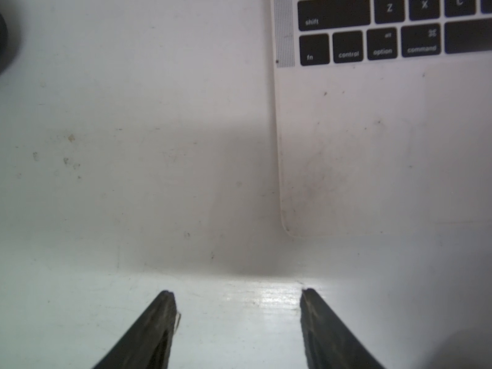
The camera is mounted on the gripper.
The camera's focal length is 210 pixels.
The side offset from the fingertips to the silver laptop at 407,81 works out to ninety-five millimetres right.
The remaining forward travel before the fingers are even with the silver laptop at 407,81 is sixty-seven millimetres.
